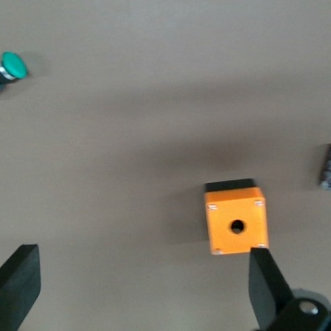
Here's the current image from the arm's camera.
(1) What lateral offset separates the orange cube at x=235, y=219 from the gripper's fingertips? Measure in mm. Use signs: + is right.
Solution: 96
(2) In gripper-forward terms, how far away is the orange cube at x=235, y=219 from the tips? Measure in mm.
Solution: 289
